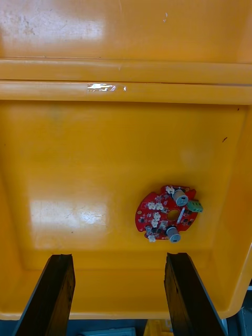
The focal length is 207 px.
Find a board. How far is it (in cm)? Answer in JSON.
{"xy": [168, 213], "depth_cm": 27.9}
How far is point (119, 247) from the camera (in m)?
0.31
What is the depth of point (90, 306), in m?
0.29
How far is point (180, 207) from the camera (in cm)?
27.5
